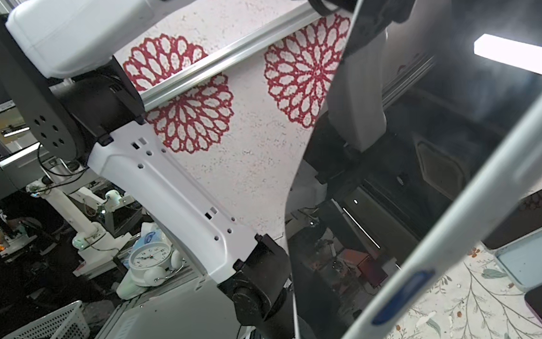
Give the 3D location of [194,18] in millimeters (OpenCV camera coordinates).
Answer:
(-125, -246, 644)

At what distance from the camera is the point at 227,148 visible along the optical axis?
0.722m

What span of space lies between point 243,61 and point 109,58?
13.43 inches

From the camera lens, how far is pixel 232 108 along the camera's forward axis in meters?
0.692

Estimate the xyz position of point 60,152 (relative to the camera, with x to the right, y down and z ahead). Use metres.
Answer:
(-0.205, -0.012, 0.379)

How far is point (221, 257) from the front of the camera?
38.4cm

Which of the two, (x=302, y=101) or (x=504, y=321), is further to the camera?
(x=302, y=101)

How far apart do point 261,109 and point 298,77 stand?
0.096m

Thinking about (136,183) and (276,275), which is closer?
(136,183)

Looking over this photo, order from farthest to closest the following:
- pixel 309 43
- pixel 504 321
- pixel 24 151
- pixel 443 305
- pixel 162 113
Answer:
pixel 24 151 > pixel 162 113 > pixel 309 43 > pixel 443 305 > pixel 504 321

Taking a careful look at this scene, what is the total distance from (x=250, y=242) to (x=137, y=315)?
56.1cm

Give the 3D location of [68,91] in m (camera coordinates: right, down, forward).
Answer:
(-0.185, -0.066, 0.361)

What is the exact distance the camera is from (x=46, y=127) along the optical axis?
0.370 meters

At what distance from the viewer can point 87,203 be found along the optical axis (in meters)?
1.260

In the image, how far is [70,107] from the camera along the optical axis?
0.359 meters

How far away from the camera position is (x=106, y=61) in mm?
350

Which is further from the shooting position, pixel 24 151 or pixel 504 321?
pixel 24 151

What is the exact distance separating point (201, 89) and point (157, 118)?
107 millimetres

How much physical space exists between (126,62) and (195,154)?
19.2 centimetres

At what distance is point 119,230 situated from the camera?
1377 millimetres

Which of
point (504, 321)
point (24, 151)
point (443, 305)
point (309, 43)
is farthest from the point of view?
point (24, 151)

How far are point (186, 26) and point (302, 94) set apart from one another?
9.08 inches

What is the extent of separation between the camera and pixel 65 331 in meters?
1.138
